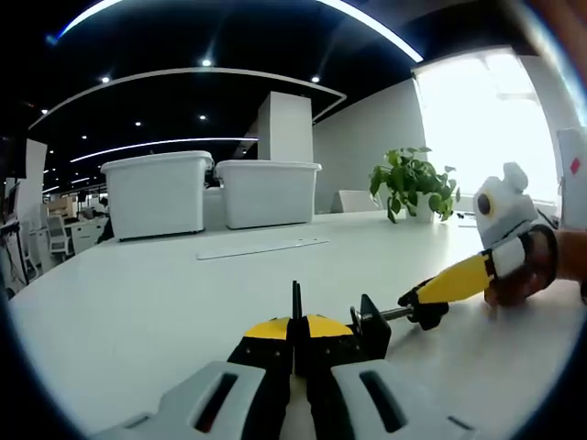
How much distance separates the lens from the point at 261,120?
313.6 centimetres

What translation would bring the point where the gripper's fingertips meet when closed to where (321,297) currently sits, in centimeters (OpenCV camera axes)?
(2.6, 3.1, 7.6)

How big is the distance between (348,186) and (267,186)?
9.915 ft

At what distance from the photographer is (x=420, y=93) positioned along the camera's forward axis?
5.979ft

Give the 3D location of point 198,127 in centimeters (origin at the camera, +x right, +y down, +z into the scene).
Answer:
(-245.2, -232.3, 380.9)

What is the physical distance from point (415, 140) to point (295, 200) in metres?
2.34

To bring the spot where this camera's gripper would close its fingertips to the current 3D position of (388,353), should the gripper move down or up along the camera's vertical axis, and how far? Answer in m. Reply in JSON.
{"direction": "down", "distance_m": 0.042}

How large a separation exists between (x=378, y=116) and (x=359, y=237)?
3006 mm

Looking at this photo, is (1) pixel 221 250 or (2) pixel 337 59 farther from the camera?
(2) pixel 337 59

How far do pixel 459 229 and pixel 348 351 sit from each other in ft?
2.35

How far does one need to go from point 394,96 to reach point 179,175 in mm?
3110

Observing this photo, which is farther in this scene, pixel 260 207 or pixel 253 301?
pixel 260 207

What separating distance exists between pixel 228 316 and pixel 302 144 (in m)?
3.21

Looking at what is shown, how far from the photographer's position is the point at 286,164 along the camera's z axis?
69.7 cm

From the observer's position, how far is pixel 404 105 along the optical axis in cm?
213.2

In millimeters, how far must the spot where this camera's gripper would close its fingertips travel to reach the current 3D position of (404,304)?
85

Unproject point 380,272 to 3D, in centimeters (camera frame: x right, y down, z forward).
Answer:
(11.6, 7.1, 25.5)

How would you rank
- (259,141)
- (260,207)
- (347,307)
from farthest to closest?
(259,141)
(260,207)
(347,307)

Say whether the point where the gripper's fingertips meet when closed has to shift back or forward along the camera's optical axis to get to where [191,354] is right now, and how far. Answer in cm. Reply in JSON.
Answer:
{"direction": "back", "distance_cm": 2.3}

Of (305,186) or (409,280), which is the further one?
(305,186)

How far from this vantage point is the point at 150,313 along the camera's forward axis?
0.454ft

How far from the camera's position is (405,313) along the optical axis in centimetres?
11.4

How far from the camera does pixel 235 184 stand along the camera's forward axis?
0.63 metres

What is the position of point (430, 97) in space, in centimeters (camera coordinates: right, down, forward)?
(173.9, -167.3, 170.2)

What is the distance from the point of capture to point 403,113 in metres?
2.19

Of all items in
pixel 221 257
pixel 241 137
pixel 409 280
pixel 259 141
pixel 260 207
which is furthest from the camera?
pixel 241 137

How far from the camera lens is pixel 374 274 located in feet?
0.82
